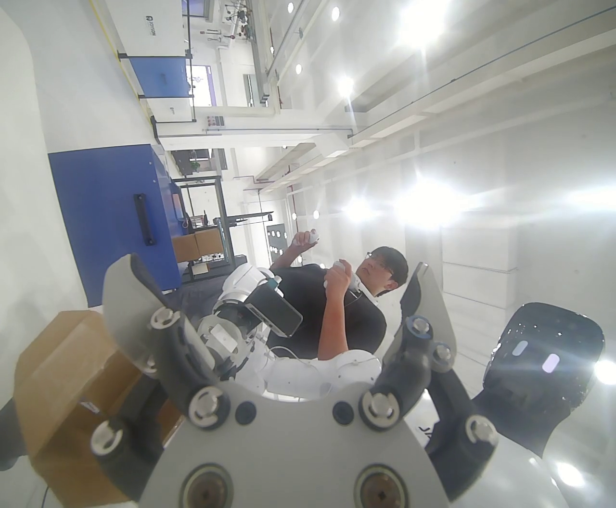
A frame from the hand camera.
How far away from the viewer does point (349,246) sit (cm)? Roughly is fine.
768 centimeters
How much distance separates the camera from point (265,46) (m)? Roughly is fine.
5.66 meters
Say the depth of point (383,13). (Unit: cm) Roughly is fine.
391 centimeters
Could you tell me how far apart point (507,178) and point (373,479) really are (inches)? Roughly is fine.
229 inches
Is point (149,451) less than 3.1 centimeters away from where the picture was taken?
no
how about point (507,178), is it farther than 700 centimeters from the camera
no
